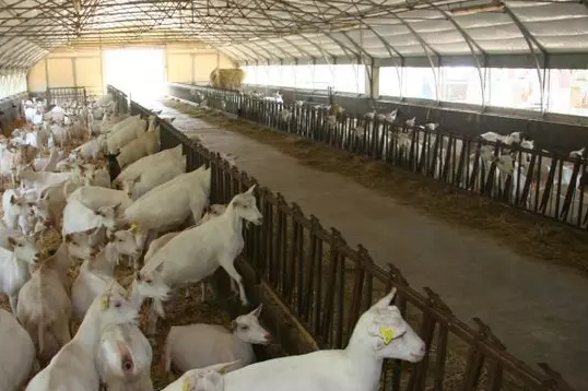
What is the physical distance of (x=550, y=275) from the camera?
7.06 m

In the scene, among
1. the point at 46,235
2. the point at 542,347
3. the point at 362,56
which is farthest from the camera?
the point at 362,56

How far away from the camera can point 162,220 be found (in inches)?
338

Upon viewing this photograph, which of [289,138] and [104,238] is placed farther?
[289,138]

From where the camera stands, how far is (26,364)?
4.86 m

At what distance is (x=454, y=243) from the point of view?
826 centimetres

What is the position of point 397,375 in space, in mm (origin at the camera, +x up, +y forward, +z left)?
(-1200, 4116, -688)

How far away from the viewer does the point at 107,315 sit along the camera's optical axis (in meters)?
4.80

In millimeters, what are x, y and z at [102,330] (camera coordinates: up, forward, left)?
(-1056, 4752, 1501)

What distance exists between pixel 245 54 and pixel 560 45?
110 feet

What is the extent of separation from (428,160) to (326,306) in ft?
25.6

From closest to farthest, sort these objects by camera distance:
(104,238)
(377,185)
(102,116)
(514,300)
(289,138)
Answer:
1. (514,300)
2. (104,238)
3. (377,185)
4. (289,138)
5. (102,116)

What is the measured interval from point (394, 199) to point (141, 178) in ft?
14.5

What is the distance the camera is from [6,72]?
35.3m

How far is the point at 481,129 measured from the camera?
19206 mm

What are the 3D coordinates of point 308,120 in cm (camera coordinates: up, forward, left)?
(230, 1895, -45)

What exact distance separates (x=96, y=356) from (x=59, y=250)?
2.56 metres

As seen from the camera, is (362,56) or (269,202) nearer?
(269,202)

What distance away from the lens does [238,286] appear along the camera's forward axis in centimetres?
702

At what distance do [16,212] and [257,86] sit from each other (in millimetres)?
38339

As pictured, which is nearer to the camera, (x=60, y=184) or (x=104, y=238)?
(x=104, y=238)

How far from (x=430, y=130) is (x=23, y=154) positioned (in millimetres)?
9205

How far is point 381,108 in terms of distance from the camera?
81.7 feet
